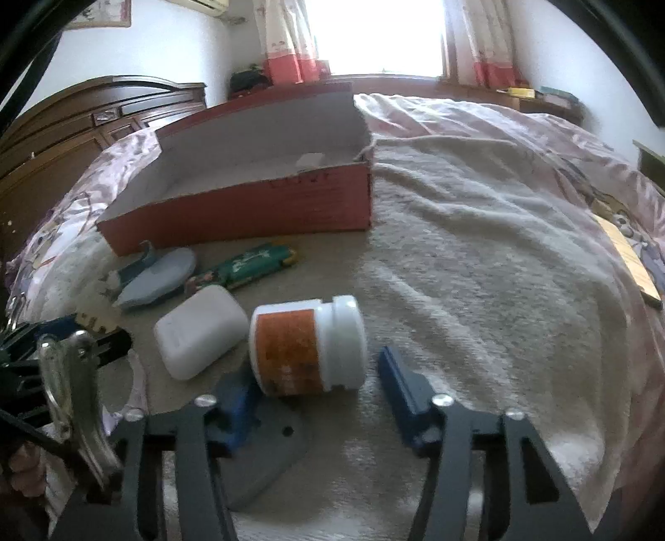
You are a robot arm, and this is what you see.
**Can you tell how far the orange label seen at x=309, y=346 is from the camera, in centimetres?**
8.8 cm.

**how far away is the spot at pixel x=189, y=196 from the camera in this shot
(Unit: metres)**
0.159 m.

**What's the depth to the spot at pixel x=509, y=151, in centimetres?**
25.5 cm.

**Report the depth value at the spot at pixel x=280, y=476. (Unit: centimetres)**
8.1 cm.

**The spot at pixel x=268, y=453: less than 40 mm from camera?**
No.

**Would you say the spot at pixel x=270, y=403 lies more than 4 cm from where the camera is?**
Yes.

